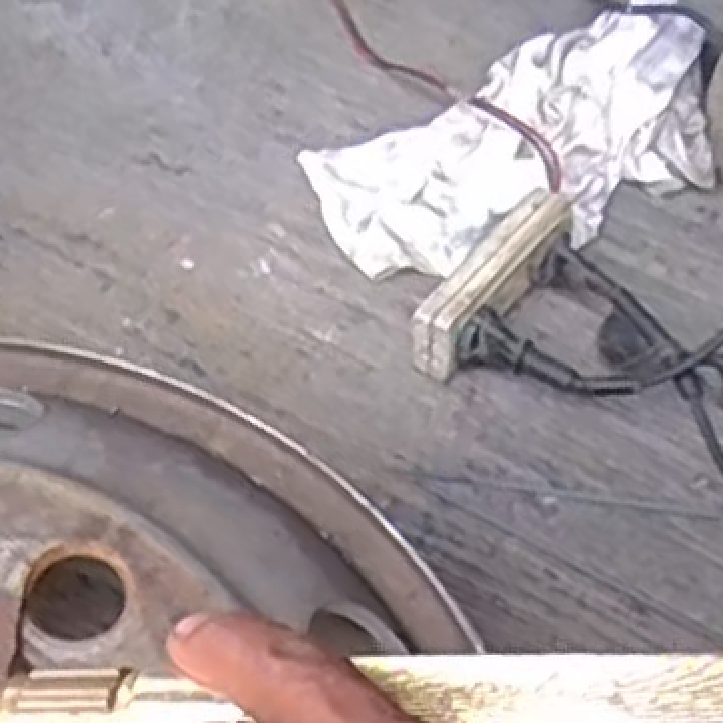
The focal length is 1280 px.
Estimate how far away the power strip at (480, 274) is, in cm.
75.1
